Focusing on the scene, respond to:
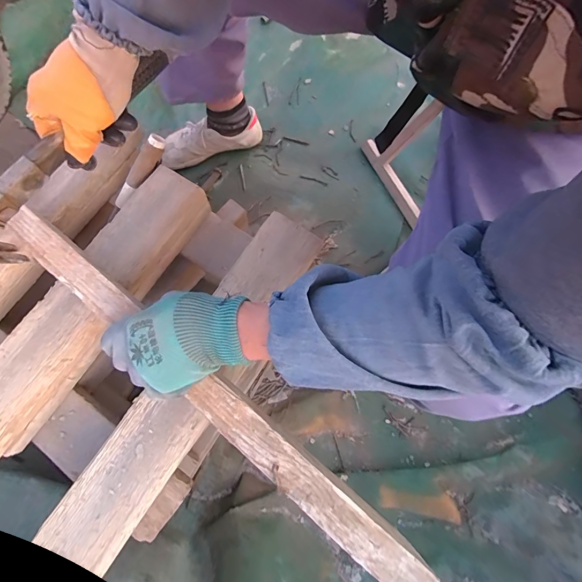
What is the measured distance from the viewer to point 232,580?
1.841 ft

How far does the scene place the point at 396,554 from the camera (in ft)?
1.178

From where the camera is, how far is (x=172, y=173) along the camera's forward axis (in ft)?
1.678

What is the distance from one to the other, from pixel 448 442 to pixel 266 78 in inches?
35.30

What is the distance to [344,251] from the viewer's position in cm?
79.2

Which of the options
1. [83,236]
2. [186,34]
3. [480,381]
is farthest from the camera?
[83,236]

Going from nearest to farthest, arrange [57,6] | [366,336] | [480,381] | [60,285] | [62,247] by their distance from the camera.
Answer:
[480,381] → [366,336] → [62,247] → [60,285] → [57,6]

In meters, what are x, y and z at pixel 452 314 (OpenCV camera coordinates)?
(0.100, 0.013, 0.239)

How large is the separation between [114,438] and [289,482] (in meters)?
0.221

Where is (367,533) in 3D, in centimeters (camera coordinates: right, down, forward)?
(6.8, 21.9, 36.3)

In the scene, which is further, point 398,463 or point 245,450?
point 398,463

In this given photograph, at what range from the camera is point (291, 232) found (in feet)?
1.655

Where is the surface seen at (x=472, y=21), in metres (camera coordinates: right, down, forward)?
(0.098, -0.146, 0.191)

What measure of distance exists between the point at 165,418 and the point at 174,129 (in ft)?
2.256

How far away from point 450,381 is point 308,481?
0.189 meters

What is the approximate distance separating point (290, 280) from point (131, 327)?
221 millimetres

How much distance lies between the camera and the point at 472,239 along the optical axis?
0.255 meters

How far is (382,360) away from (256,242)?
0.277 meters

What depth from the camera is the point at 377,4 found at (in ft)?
1.324

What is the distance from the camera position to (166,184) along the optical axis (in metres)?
0.509

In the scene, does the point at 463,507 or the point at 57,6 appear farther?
the point at 57,6

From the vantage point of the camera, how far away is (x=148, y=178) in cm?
51.1

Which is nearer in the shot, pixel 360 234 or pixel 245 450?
pixel 245 450
